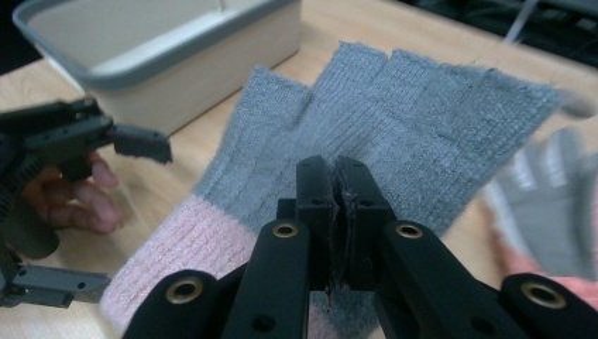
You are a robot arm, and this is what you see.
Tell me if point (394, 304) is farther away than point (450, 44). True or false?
False
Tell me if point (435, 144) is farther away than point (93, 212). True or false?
False
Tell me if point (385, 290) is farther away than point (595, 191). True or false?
False
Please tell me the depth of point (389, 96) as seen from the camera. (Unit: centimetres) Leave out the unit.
11.3
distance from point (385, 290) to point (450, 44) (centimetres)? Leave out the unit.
43.9
